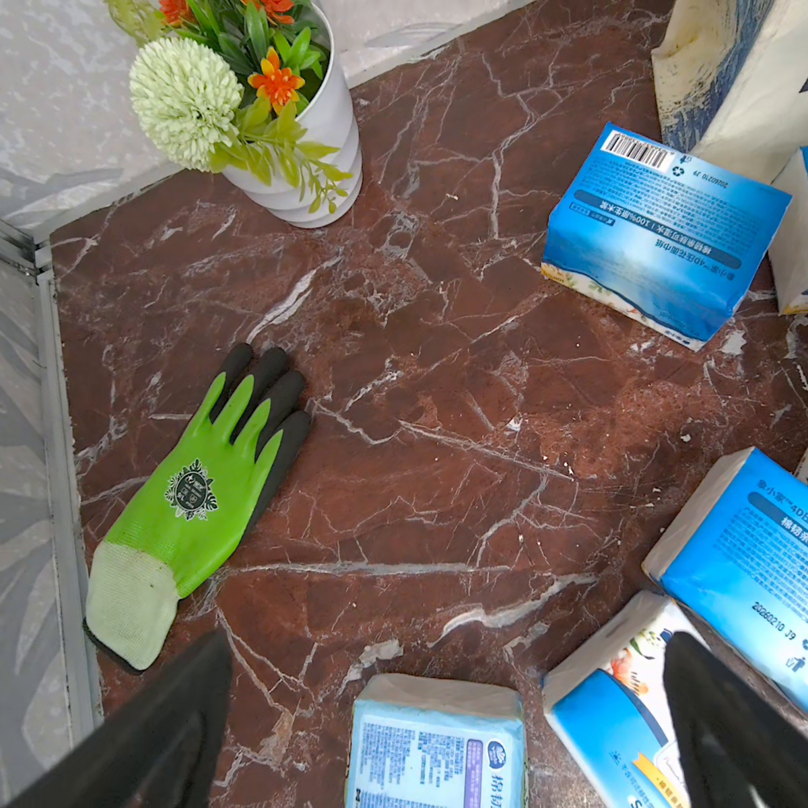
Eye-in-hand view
[INFO] the green glove at x=178, y=531 left/right of gripper: left
[INFO] TCP centering move for the pale-blue plastic-wrapped tissue pack at x=438, y=736 (cm; use signs: + is right and up): -1, -18
[INFO] TCP to the pale-blue plastic-wrapped tissue pack at x=438, y=736 along tool axis (cm): 9
[INFO] remaining end effector advance to the green glove at x=178, y=531 (cm): 21
